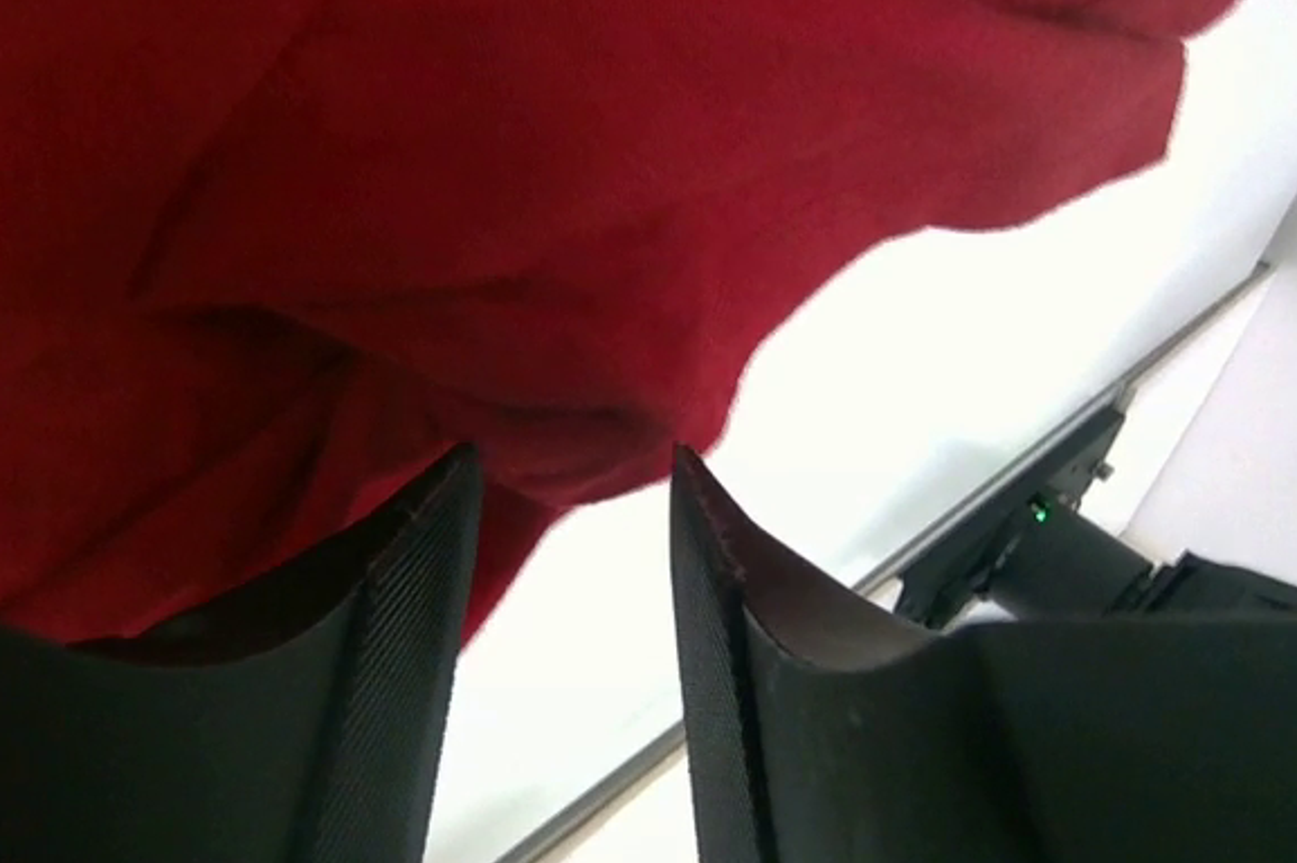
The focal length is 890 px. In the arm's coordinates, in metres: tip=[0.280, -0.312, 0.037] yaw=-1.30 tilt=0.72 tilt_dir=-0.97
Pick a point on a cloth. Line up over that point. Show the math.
Cloth: at (331, 147)
Spot straight below the gripper: (568, 456)
Gap right in the picture ≈ -0.027 m
Gap up in the picture ≈ 0.060 m
Picture right, in the arm's axes = (cos(yaw), sin(yaw)) = (cos(-1.30), sin(-1.30)) = (0.267, -0.964)
Picture up, in the arm's axes = (-sin(yaw), cos(yaw)) = (0.964, 0.267)
Move = gap right × picture right + gap up × picture up = -0.027 × (0.267, -0.964) + 0.060 × (0.964, 0.267) = (0.051, 0.042) m
Target = tip + move = (0.280, -0.312) + (0.051, 0.042) = (0.331, -0.270) m
Length of the move = √(0.051² + 0.042²) = 0.066 m
Lined up before the move (within 0.02 m)? 0.066 ≥ 0.02, so no
